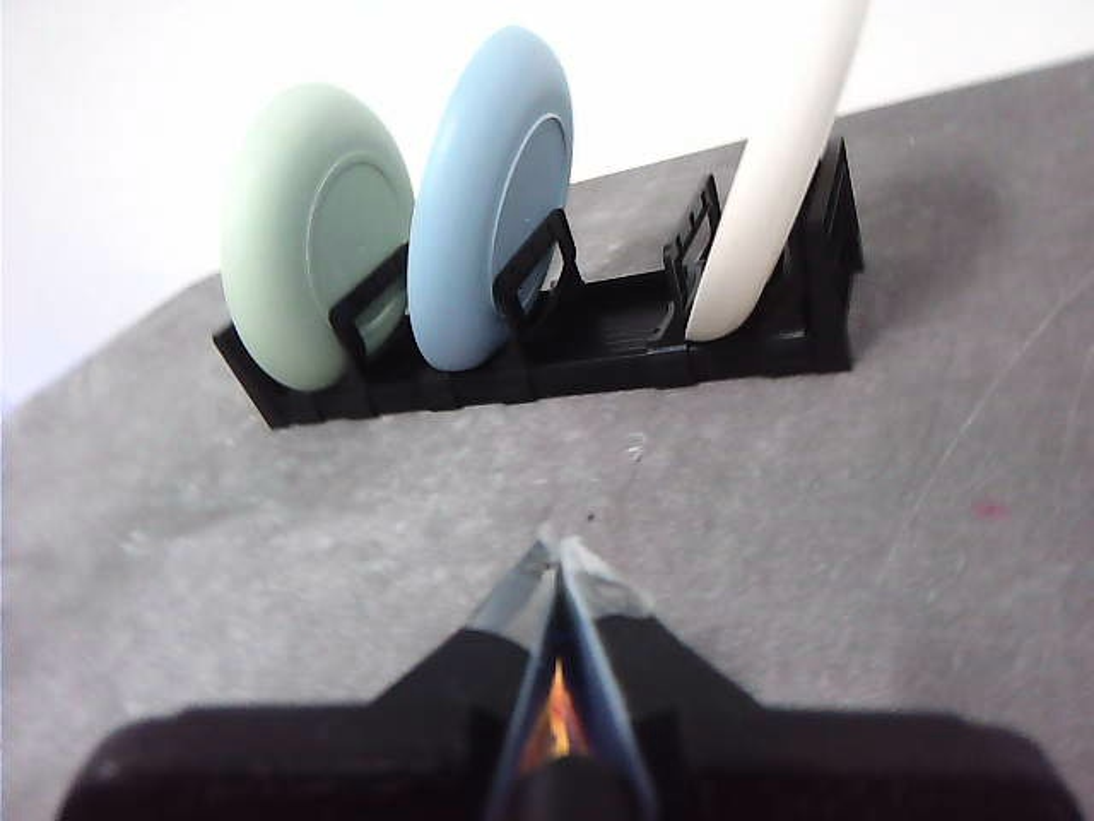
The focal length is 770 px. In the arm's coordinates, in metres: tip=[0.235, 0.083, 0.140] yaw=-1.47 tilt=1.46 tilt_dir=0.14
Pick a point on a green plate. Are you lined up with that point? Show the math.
Green plate: pixel (308, 238)
Going straight down, the gripper lands: below the image
Error right in the image ~ -0.150 m
Error up in the image ~ 0.333 m
Image right, in the arm's axes = (cos(yaw), sin(yaw)) = (cos(-1.47), sin(-1.47)) = (0.101, -0.995)
Image up, in the arm's axes = (-sin(yaw), cos(yaw)) = (0.995, 0.101)
Move = error right * image right + error up * image up = -0.150 * (0.101, -0.995) + 0.333 * (0.995, 0.101) = (0.316, 0.183) m
New position = tip + move = (0.235, 0.083) + (0.316, 0.183) = (0.551, 0.266) m
Length of the move = sqrt(0.316**2 + 0.183**2) = 0.365 m
Lined up (within 0.02 m)? 0.365 >= 0.02, so no
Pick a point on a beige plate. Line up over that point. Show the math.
Beige plate: pixel (778, 187)
Going straight down, the gripper lands: below the image
Error right in the image ~ 0.089 m
Error up in the image ~ 0.210 m
Image right, in the arm's axes = (cos(yaw), sin(yaw)) = (cos(-1.47), sin(-1.47)) = (0.101, -0.995)
Image up, in the arm's axes = (-sin(yaw), cos(yaw)) = (0.995, 0.101)
Move = error right * image right + error up * image up = 0.089 * (0.101, -0.995) + 0.210 * (0.995, 0.101) = (0.218, -0.067) m
New position = tip + move = (0.235, 0.083) + (0.218, -0.067) = (0.453, 0.016) m
Length of the move = sqrt(0.218**2 + (-0.067)**2) = 0.228 m
Lined up before moving (within 0.02 m)? 0.228 >= 0.02, so no
